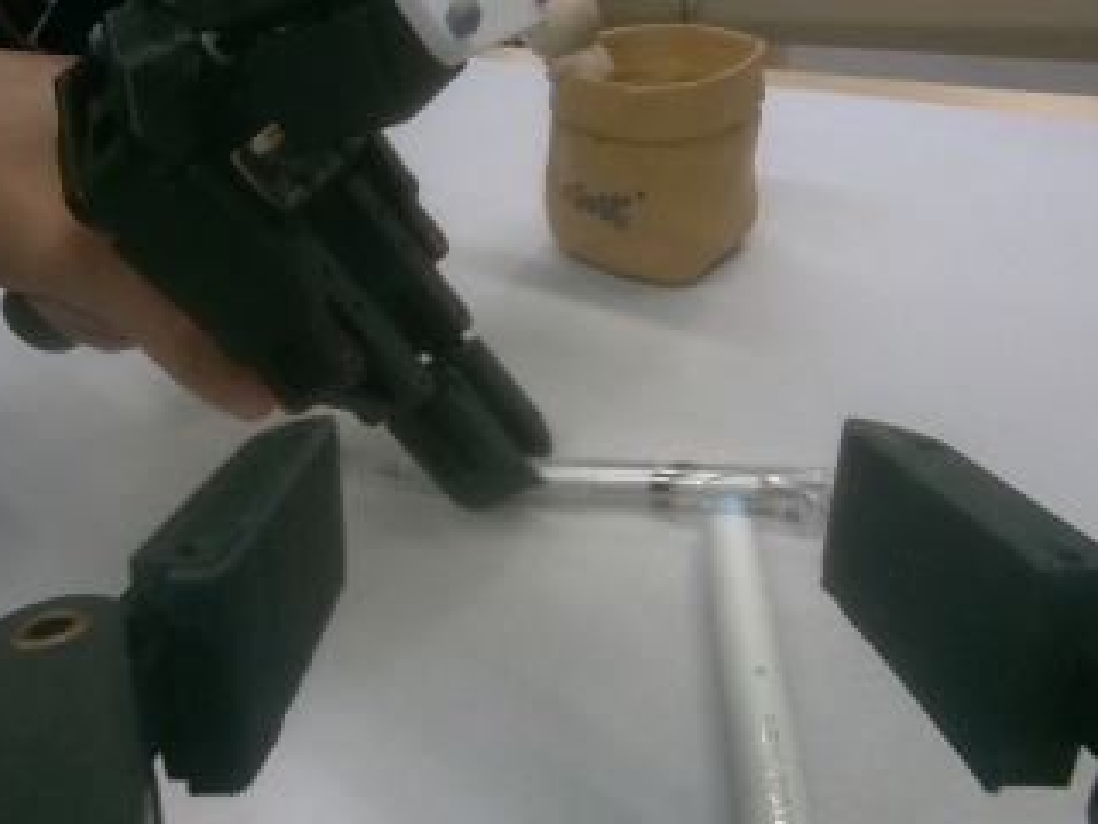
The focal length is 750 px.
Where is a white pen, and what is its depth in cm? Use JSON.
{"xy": [756, 739], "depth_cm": 14.4}
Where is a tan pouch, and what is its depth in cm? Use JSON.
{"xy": [653, 197], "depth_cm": 26.9}
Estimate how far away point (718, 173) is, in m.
0.266
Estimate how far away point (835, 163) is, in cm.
36.2
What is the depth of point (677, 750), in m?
0.156
